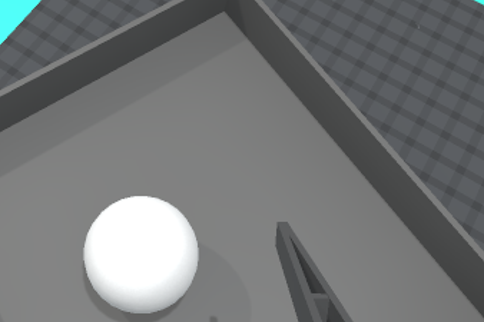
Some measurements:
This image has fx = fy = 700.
lateral offset of the tray at (235, 171) from the gripper fingers? Report lengths in mm. Answer: 46 to the right
What move in the gripper's own frame would carry the fingertips to the ball at (141, 255)? Report lengths in mm. Answer: 8 to the right, 36 down and 47 forward
gripper to the surface at (50, 238) move?? left right up down fwd back
Report lengths in mm. Answer: 26 to the left, 53 down and 85 forward
What's the camera depth reading for the tray at (235, 171)? Report lengths in mm. Leave out the unit. Answer: 280
